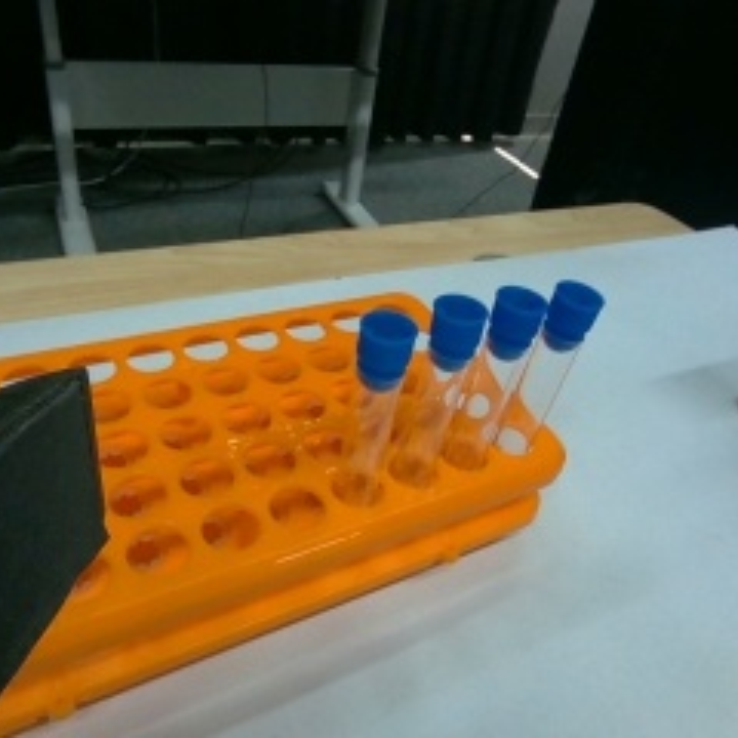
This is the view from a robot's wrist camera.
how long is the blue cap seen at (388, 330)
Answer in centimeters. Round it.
About 2 cm.
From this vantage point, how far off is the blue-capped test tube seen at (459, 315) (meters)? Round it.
About 0.20 m.
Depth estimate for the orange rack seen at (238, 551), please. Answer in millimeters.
About 201 mm.
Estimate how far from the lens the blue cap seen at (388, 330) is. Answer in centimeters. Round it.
About 19 cm.
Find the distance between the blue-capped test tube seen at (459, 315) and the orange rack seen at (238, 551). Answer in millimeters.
About 97 mm.
